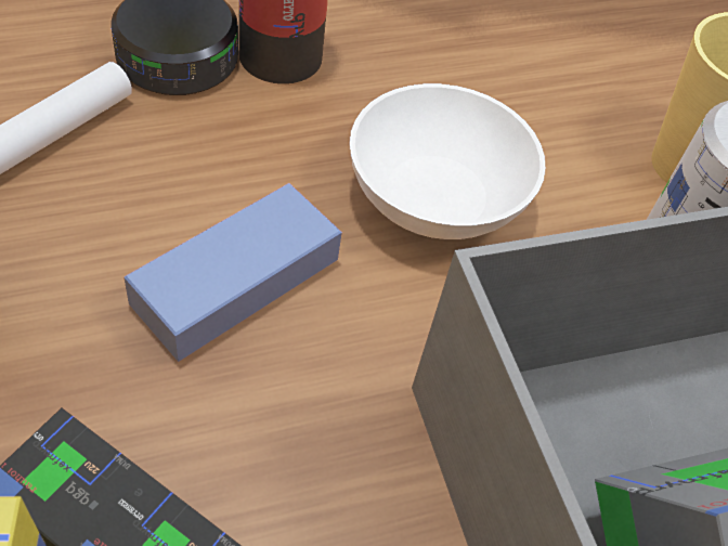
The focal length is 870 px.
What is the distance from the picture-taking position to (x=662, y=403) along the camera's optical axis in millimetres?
481

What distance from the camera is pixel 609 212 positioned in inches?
22.33

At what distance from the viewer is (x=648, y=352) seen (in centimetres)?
50.0

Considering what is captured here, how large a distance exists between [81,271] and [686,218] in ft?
1.060

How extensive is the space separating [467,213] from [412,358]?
112 mm

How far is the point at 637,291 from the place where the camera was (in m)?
0.444

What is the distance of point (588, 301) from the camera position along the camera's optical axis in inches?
17.25

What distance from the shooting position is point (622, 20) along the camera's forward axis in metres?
0.696

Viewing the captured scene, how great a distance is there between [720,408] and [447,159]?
0.224 metres

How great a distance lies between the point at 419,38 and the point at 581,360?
11.39 inches

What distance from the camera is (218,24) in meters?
0.584

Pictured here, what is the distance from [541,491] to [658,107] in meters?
0.395

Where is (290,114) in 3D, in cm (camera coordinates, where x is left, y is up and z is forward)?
(5.0, 10.8, 59.0)

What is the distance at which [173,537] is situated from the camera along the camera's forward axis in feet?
1.200

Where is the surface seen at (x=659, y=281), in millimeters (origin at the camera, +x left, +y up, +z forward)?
(-148, -4, 442)

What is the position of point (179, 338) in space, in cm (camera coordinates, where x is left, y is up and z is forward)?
(9.6, -3.4, 44.7)

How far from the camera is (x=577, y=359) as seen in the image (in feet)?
1.606
